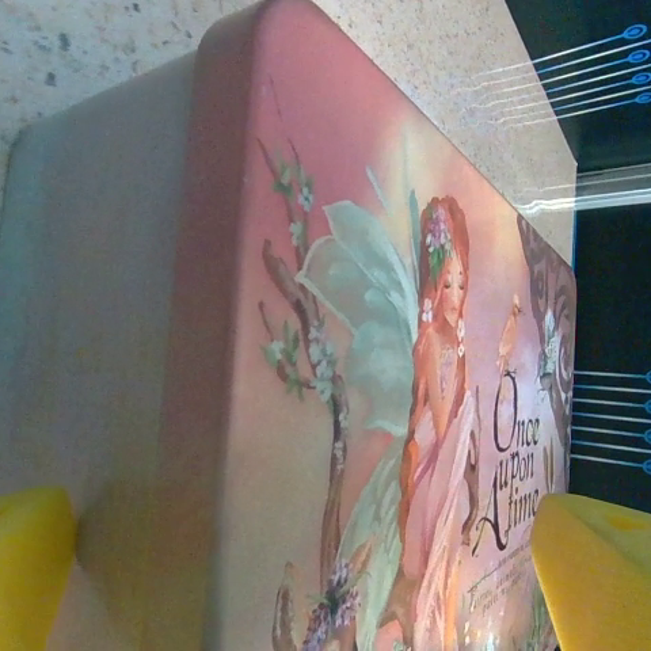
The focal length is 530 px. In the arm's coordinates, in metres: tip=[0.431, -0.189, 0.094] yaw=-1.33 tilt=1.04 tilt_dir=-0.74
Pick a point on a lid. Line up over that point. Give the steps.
Lid: at (404, 339)
Spot straight below the gripper: (302, 518)
Error right in the image ≈ 0.026 m
Error up in the image ≈ 0.032 m
Image right, in the arm's axes = (cos(yaw), sin(yaw)) = (cos(-1.33), sin(-1.33)) = (0.238, -0.971)
Image up, in the arm's axes = (-sin(yaw), cos(yaw)) = (0.971, 0.238)
Move = error right * image right + error up * image up = 0.026 * (0.238, -0.971) + 0.032 * (0.971, 0.238) = (0.037, -0.018) m
Goal = tip + move = (0.431, -0.189) + (0.037, -0.018) = (0.468, -0.207) m
Length of the move = sqrt(0.037^2 + (-0.018)^2) = 0.041 m
Lined up before the move (within 0.02 m)? 0.041 >= 0.02, so no
